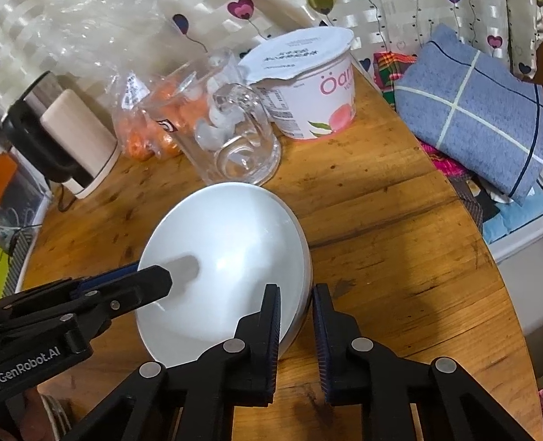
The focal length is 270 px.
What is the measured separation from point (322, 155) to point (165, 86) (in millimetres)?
159

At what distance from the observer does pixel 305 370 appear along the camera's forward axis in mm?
152

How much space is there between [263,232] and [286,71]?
128mm

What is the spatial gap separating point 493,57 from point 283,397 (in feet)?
2.55

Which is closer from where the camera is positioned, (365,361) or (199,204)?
(365,361)

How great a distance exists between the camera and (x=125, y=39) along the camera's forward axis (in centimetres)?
26.9

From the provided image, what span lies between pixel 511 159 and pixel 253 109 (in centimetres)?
46.1

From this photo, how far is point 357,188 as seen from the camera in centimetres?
21.0

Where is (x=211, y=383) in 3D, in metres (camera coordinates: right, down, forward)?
(-0.017, 0.043, 0.062)

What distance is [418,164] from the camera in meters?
0.20

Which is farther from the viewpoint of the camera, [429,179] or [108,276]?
[429,179]

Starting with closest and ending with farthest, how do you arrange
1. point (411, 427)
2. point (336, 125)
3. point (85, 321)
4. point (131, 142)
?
point (411, 427), point (85, 321), point (336, 125), point (131, 142)

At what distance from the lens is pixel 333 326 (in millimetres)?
87

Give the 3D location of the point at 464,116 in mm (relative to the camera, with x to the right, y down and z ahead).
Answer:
(337, -186, 367)

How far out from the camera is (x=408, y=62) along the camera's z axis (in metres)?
0.49

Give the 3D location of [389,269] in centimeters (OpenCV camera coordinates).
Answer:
(7.7, 3.2, 16.5)

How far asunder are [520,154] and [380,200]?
15.03 inches

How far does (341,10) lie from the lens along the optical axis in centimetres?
41.5

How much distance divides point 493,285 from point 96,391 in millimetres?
364

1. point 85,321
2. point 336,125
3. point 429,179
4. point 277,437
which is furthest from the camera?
point 336,125

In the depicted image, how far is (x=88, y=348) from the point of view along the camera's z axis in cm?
8.7

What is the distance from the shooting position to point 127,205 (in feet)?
1.12

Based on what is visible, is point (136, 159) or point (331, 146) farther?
point (136, 159)
